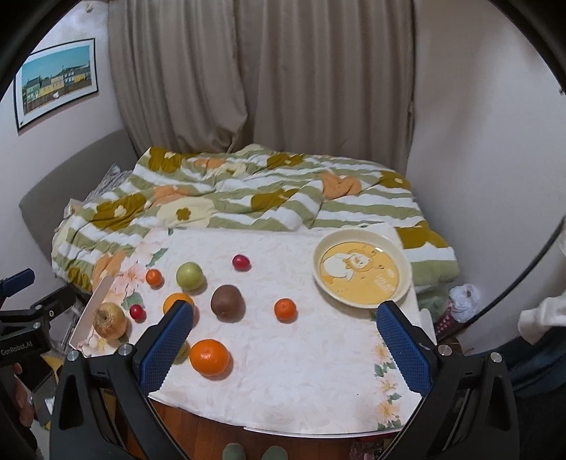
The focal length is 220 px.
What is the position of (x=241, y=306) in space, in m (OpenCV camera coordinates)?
(-0.074, 0.114, 0.364)

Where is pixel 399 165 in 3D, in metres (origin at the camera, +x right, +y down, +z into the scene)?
(0.806, -0.532, 1.290)

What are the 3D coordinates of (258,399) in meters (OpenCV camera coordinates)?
(-0.035, 0.220, 0.244)

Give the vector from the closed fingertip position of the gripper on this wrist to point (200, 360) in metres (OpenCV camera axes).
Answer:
(-0.116, 0.128, 0.124)

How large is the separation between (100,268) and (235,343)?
0.79 m

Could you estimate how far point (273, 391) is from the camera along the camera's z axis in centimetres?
25.4

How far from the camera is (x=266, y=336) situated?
1.059 ft

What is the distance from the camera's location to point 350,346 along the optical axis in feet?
0.99

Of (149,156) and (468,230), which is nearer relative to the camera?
(468,230)

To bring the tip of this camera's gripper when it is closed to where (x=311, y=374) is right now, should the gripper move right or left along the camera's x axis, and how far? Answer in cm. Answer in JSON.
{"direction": "right", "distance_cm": 3.9}

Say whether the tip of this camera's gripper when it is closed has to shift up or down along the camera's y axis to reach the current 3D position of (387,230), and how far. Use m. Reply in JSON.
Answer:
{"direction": "up", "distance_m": 0.063}

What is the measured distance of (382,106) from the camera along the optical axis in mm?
1138

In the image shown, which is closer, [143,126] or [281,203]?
[281,203]

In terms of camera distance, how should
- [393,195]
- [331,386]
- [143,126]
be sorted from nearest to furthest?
1. [331,386]
2. [393,195]
3. [143,126]

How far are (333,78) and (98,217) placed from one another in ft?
5.13

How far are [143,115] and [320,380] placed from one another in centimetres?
189.0

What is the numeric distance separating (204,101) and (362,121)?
1.07 m

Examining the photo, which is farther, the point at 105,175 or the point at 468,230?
the point at 105,175

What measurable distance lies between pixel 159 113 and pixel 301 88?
1039 millimetres

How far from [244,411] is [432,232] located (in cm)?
72.1

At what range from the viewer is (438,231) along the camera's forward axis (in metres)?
0.91

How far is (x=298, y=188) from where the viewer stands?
100.6 centimetres

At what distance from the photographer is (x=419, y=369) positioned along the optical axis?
0.06 m

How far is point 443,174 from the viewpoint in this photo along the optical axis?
0.83 metres

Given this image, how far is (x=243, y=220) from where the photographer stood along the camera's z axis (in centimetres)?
84.9

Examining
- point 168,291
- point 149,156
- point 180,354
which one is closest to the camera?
point 180,354

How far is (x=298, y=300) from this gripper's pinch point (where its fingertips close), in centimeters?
25.3
